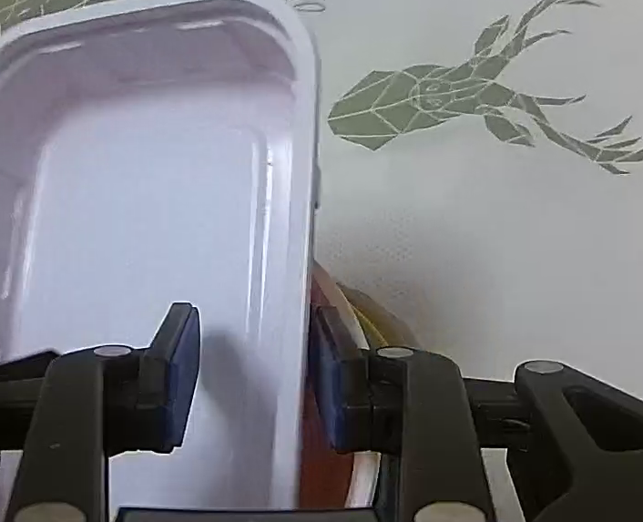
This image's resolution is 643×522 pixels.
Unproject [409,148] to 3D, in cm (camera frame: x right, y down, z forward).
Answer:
(4.2, -5.2, 31.5)

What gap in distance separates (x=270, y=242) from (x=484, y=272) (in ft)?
0.477

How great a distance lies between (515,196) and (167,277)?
0.176 metres

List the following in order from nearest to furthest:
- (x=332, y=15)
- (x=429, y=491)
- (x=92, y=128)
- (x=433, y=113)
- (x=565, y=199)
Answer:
(x=429, y=491), (x=92, y=128), (x=565, y=199), (x=433, y=113), (x=332, y=15)

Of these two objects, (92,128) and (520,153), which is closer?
(92,128)

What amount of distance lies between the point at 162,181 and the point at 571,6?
0.242m

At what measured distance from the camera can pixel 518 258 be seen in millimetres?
275

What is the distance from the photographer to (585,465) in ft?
0.225

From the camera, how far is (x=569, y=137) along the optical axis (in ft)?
0.942

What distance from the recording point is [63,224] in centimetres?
17.8

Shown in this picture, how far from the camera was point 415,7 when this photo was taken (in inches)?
13.73

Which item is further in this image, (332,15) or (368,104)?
(332,15)

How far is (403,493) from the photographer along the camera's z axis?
0.067 m

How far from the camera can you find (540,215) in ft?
0.915

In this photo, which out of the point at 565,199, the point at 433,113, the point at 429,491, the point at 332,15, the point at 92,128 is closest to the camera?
the point at 429,491

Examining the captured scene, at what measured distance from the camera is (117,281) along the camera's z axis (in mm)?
166

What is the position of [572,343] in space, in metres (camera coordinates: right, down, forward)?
(0.098, 0.034, 0.253)

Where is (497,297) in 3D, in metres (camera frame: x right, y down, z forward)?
(0.072, 0.016, 0.272)

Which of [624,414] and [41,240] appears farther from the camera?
[41,240]

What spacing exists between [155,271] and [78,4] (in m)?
0.378

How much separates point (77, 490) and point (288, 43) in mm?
120

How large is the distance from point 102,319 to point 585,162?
21.3cm

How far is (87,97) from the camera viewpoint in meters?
0.192
